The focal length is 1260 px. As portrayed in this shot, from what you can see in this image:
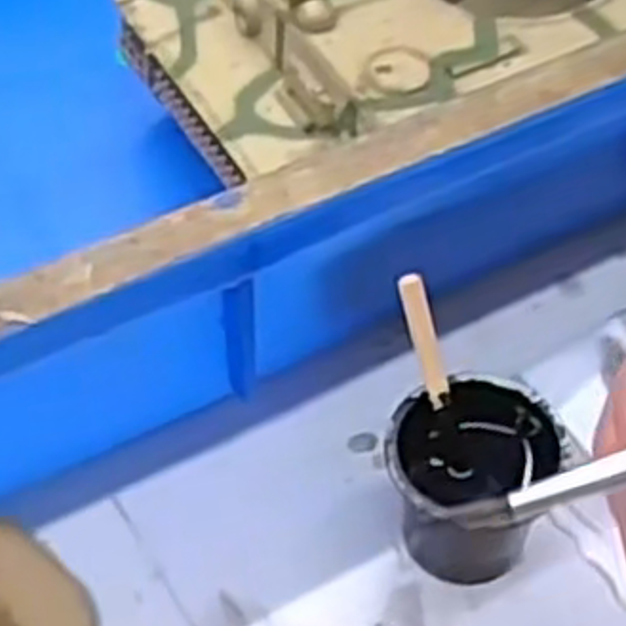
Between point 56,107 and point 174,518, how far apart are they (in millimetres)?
141

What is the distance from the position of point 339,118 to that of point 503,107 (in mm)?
45

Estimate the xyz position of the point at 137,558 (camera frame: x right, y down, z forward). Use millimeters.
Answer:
(-39, 55, 278)

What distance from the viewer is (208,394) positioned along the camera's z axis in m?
0.29

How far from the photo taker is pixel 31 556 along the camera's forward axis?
0.383 ft

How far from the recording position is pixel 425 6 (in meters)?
0.31

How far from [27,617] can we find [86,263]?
0.13m

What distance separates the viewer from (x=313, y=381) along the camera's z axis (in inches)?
12.17

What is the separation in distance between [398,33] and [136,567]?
0.14 m

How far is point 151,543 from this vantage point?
11.07 inches

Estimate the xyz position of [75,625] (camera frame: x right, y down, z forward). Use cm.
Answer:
(-2.3, 3.0, 11.9)

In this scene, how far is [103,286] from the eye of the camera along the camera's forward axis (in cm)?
23.1

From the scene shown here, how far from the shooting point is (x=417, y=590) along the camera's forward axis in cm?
27.4

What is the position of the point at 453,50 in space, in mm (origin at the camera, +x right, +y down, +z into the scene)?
(33, -60, 299)

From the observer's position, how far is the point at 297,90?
0.30m

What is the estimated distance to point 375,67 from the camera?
29.4cm
